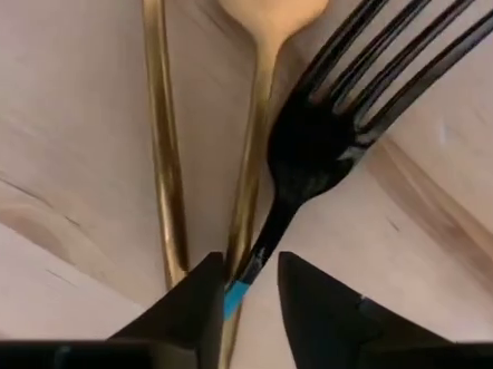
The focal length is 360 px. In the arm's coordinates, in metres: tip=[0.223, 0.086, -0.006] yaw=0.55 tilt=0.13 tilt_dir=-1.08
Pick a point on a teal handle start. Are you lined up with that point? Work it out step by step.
Teal handle start: at (235, 297)
Going straight down, the gripper lands at: (255, 258)
Offset right in the picture ≈ -0.005 m
Offset up in the picture ≈ -0.016 m
Picture right, in the arm's axes = (cos(yaw), sin(yaw)) = (cos(0.55), sin(0.55)) = (0.853, 0.523)
Picture up, in the arm's axes = (-sin(yaw), cos(yaw)) = (-0.523, 0.853)
Move = offset right · picture right + offset up · picture up = -0.005 · (0.853, 0.523) + (-0.016) · (-0.523, 0.853) = (0.004, -0.016) m
Target = tip + move = (0.223, 0.086) + (0.004, -0.016) = (0.227, 0.070) m
Length of the move = √(0.004² + (-0.016)²) = 0.016 m
Lined up (within 0.02 m)? 0.016 < 0.02, so yes
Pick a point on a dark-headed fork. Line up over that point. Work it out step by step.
Dark-headed fork: at (313, 134)
Going straight down, the gripper lands at: (255, 258)
Offset right in the picture ≈ 0.013 m
Offset up in the picture ≈ 0.039 m
Picture right, in the arm's axes = (cos(yaw), sin(yaw)) = (cos(0.55), sin(0.55)) = (0.853, 0.523)
Picture up, in the arm's axes = (-sin(yaw), cos(yaw)) = (-0.523, 0.853)
Move = offset right · picture right + offset up · picture up = 0.013 · (0.853, 0.523) + 0.039 · (-0.523, 0.853) = (-0.009, 0.040) m
Target = tip + move = (0.223, 0.086) + (-0.009, 0.040) = (0.214, 0.126) m
Length of the move = √((-0.009)² + 0.040²) = 0.041 m
Already lined up (within 0.02 m)? 0.041 ≥ 0.02, so no
